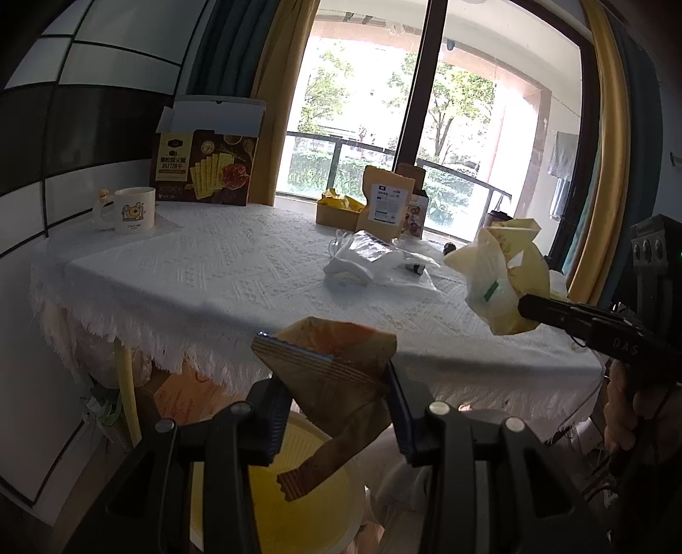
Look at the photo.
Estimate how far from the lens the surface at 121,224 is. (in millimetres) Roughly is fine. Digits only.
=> 371
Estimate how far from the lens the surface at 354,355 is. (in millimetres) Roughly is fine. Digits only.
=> 108
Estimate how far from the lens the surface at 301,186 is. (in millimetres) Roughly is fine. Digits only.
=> 2355
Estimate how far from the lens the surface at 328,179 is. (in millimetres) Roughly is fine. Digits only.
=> 2279
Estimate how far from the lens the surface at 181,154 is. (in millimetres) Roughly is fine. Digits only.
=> 584
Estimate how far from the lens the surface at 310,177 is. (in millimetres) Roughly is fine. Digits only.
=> 2298
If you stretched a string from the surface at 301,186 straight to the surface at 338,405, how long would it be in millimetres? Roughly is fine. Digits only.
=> 2508
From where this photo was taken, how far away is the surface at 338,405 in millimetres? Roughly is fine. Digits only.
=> 99
